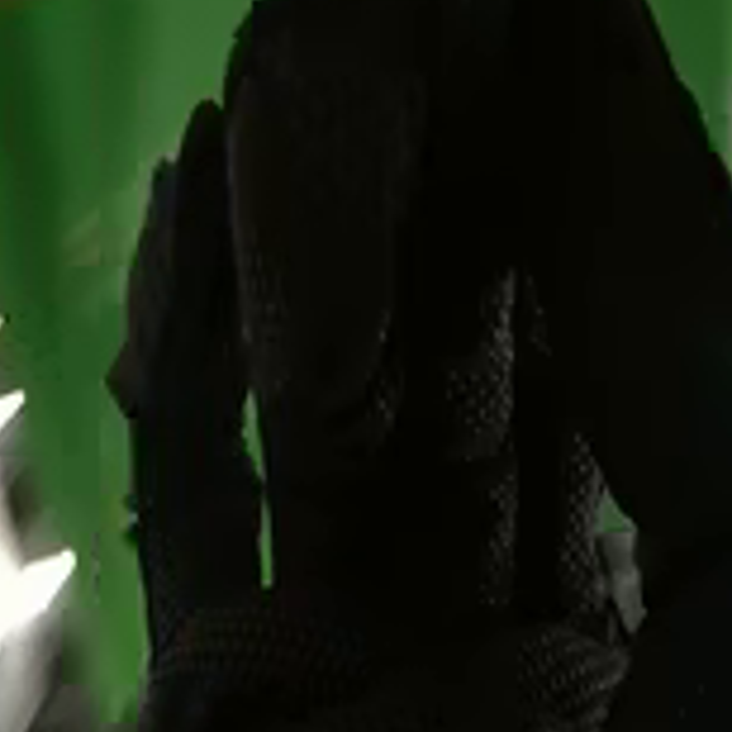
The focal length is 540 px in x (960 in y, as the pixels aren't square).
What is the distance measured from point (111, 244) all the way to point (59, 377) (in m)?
0.219

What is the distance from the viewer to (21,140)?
3.847 ft

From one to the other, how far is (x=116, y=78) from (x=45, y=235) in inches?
10.31

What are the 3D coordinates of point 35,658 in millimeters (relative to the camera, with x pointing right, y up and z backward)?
(-2109, -1045, -3499)

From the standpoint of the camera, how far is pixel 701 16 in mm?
1207

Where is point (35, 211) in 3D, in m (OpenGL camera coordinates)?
(-0.747, 0.197, -1.202)

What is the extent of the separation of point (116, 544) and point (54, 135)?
580mm

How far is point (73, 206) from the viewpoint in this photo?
121.4cm

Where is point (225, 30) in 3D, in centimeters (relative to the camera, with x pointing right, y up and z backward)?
(-32.1, 43.1, -120.2)

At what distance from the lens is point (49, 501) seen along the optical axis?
132.3 cm

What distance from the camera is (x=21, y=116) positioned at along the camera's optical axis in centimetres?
116.4

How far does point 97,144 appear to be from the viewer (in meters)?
1.200

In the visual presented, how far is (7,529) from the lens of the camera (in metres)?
3.408

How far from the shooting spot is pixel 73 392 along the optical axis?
128.0 centimetres

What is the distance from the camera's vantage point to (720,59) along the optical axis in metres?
1.232
